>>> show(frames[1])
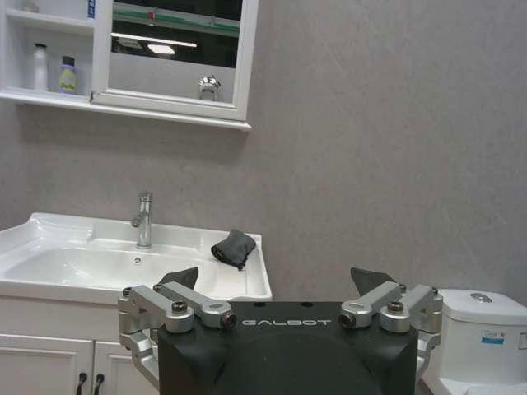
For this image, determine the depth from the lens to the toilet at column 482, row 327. ~96.7 cm
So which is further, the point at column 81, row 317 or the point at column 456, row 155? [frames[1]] The point at column 456, row 155
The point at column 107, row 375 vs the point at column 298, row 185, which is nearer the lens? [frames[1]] The point at column 107, row 375
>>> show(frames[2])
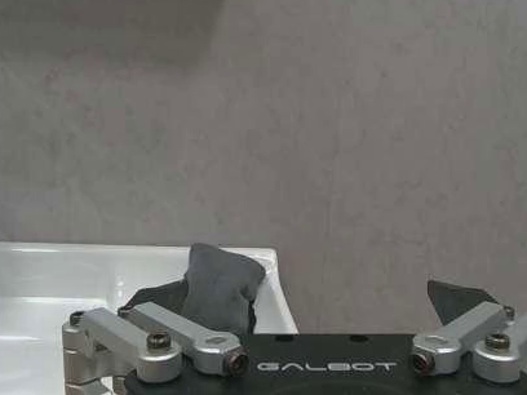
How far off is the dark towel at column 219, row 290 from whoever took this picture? ~56.3 cm
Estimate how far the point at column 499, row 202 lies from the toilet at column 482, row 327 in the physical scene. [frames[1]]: ~42.7 cm
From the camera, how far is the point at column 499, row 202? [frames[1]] ~109.2 cm
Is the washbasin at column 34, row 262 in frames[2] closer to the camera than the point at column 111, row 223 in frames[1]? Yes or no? Yes
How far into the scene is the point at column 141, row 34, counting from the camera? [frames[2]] ~60.5 cm
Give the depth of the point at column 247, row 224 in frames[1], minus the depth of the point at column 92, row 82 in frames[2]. 48.2 cm
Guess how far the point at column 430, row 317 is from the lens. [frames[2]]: ~75.0 cm
